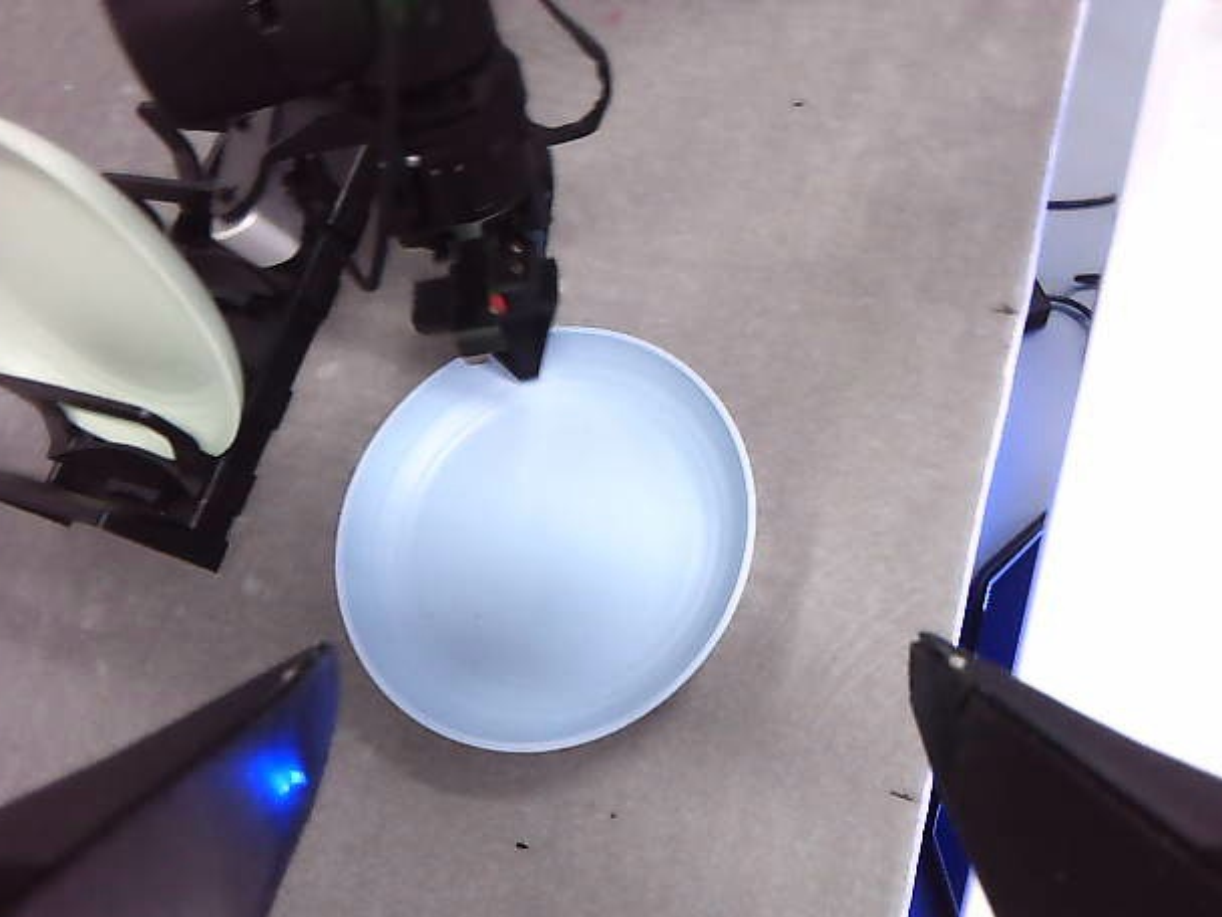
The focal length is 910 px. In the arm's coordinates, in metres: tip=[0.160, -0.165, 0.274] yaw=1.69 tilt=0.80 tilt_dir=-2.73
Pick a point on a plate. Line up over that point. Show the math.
Plate: pixel (545, 547)
Going straight down, the gripper lands at: (819, 795)
Gap right in the picture ≈ -0.116 m
Gap up in the picture ≈ 0.115 m
Picture right, in the arm's axes = (cos(yaw), sin(yaw)) = (cos(1.69), sin(1.69)) = (-0.119, 0.993)
Picture up, in the arm's axes = (-sin(yaw), cos(yaw)) = (-0.993, -0.119)
Move = gap right × picture right + gap up × picture up = -0.116 × (-0.119, 0.993) + 0.115 × (-0.993, -0.119) = (-0.100, -0.129) m
Goal = tip + move = (0.160, -0.165) + (-0.100, -0.129) = (0.060, -0.294) m
Distance to move = √((-0.100)² + (-0.129)²) = 0.163 m
Lined up before the move (within 0.02 m)? 0.163 ≥ 0.02, so no
